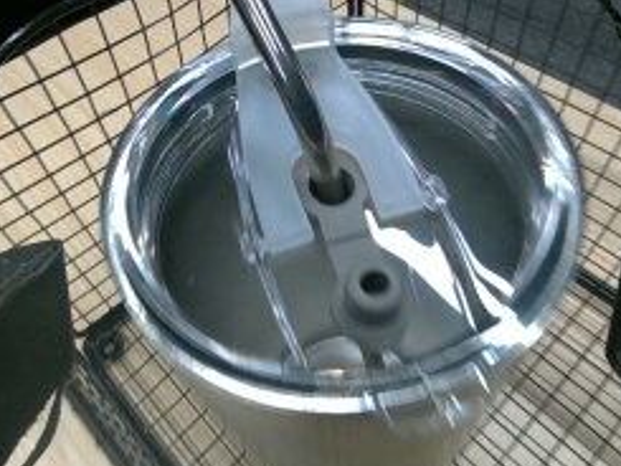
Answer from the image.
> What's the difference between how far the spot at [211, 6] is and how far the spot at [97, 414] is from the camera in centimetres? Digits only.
18.4
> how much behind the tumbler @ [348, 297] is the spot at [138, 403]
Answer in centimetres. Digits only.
16.2
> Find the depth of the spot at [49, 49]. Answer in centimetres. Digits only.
41.7
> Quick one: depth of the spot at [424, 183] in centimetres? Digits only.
11.0
